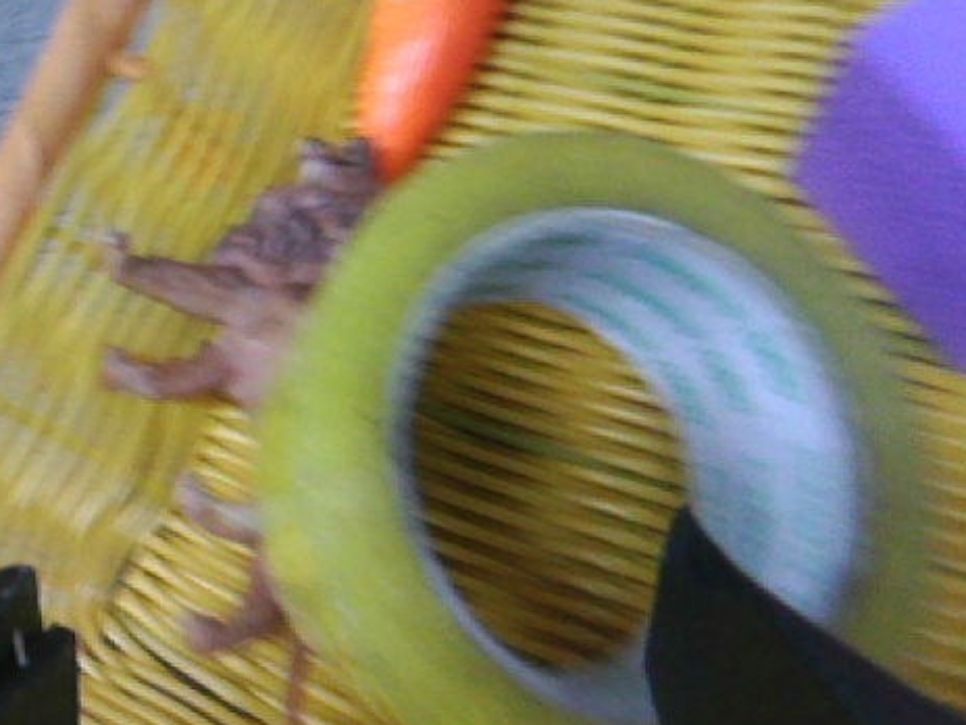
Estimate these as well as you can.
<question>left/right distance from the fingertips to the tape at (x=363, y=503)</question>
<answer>Right 0.1cm</answer>
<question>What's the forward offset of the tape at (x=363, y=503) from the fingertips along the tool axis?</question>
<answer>4.3cm</answer>
